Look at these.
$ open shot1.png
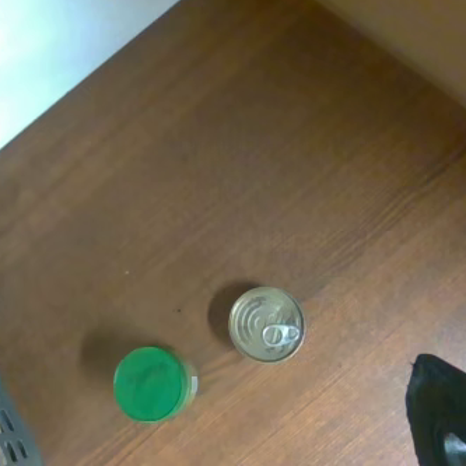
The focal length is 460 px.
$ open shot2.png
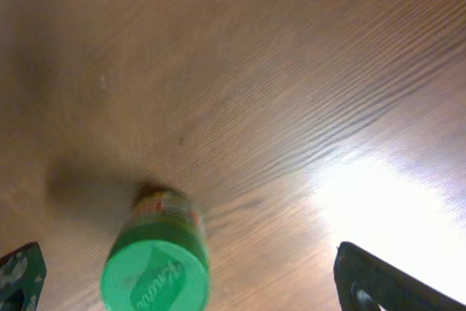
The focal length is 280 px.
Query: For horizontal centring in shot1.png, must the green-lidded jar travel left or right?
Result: right
